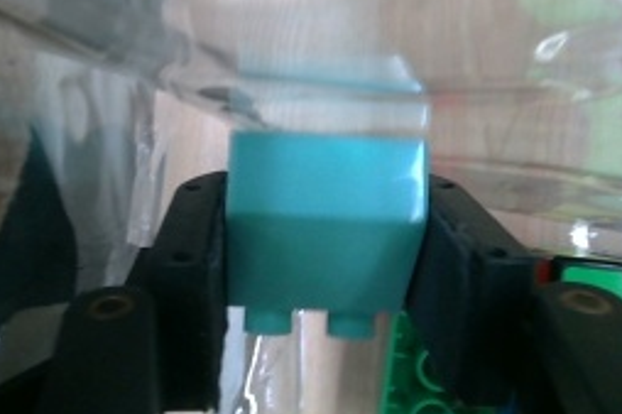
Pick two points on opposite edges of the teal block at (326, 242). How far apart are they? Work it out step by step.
Real span ≈ 3.3 cm
Edge pixels: (326, 133), (326, 312)
Apparent span = 312 − 133 = 179 px
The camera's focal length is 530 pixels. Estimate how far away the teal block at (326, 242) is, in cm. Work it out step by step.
Depth = focal length × real span ÷ apparent span = 530 × 3.3 ÷ 179 = 9.8 cm
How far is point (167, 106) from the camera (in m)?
0.199
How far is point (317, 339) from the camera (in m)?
0.188
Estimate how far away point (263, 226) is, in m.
0.090
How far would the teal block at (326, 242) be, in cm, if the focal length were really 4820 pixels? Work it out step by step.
Depth = focal length × real span ÷ apparent span = 4820 × 3.3 ÷ 179 = 88.9 cm
